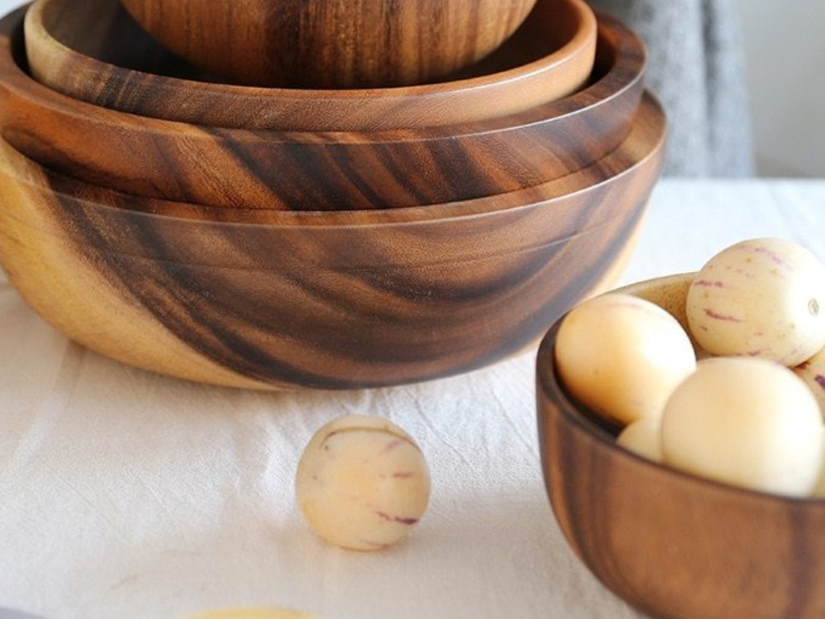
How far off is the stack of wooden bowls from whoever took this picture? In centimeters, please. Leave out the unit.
83.7
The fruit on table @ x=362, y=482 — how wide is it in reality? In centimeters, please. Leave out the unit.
5.6
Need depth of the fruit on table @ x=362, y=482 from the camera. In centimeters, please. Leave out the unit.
77.7
